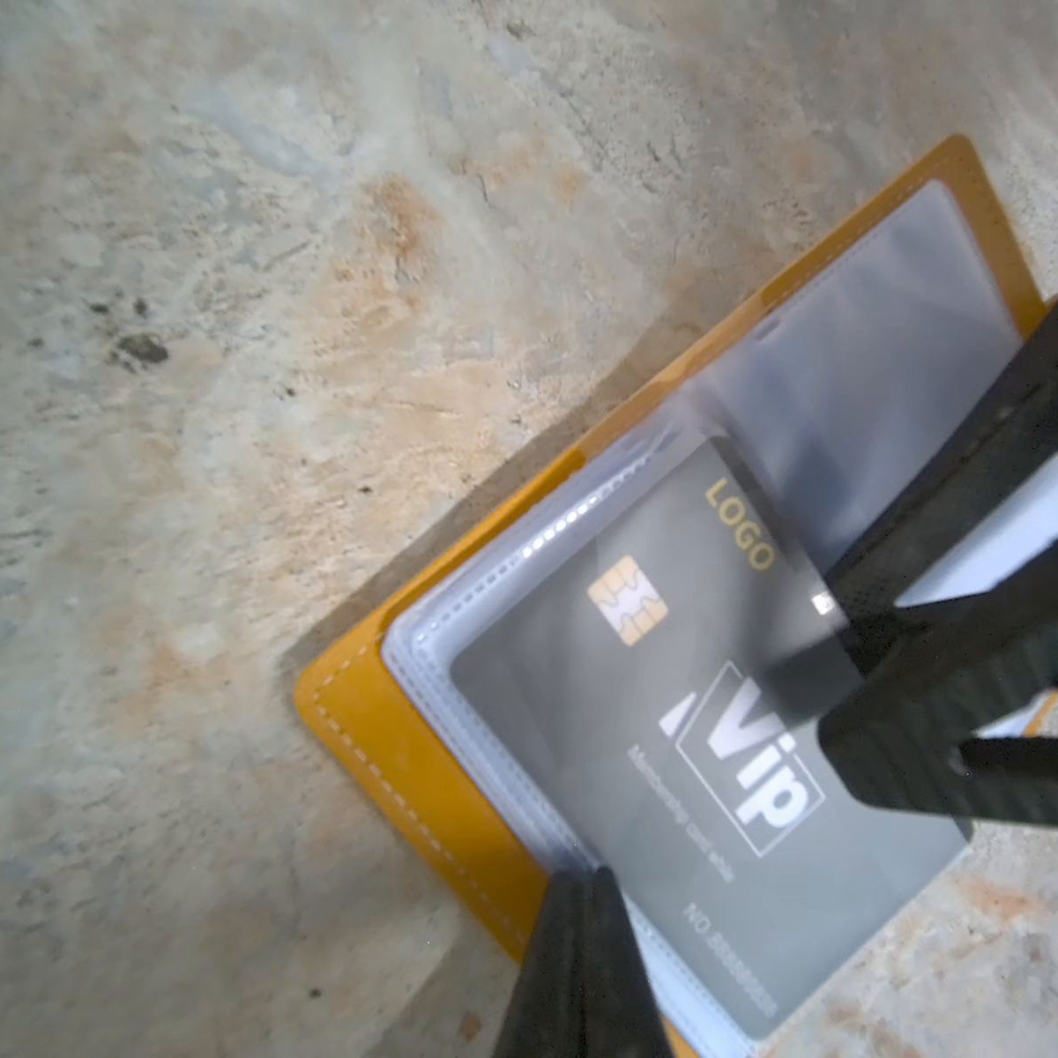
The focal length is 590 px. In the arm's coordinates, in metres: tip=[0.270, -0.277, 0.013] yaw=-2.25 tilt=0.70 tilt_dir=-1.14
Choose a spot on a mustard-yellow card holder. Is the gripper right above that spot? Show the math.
Mustard-yellow card holder: pixel (421, 759)
Going straight down, the gripper lands at: (557, 888)
Error right in the image: about -0.024 m
Error up in the image: about 0.022 m
Image right, in the arm's axes = (cos(yaw), sin(yaw)) = (cos(-2.25), sin(-2.25)) = (-0.628, -0.778)
Image up, in the arm's axes = (-sin(yaw), cos(yaw)) = (0.778, -0.628)
Move = error right * image right + error up * image up = -0.024 * (-0.628, -0.778) + 0.022 * (0.778, -0.628) = (0.032, 0.005) m
New position = tip + move = (0.270, -0.277) + (0.032, 0.005) = (0.302, -0.272) m
Distance to move = sqrt(0.032^2 + 0.005^2) = 0.032 m
Lined up (within 0.02 m)? 0.032 >= 0.02, so no
